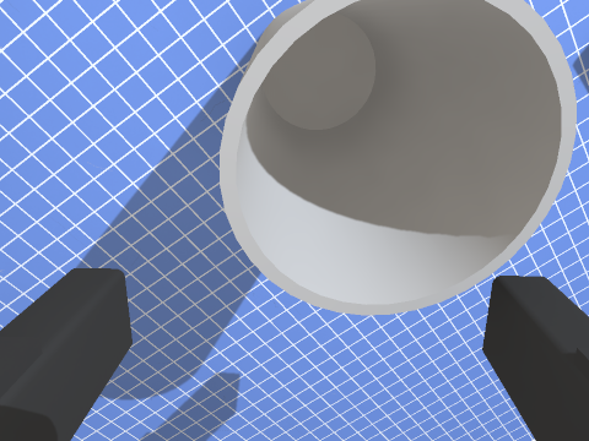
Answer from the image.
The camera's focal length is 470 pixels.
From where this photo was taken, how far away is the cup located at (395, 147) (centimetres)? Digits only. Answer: 15.1
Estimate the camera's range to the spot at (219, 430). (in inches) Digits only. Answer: 10.3
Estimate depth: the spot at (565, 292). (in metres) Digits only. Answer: 0.245
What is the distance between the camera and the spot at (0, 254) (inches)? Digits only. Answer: 7.7
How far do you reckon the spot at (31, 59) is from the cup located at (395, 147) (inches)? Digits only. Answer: 5.0
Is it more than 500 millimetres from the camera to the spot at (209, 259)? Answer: No
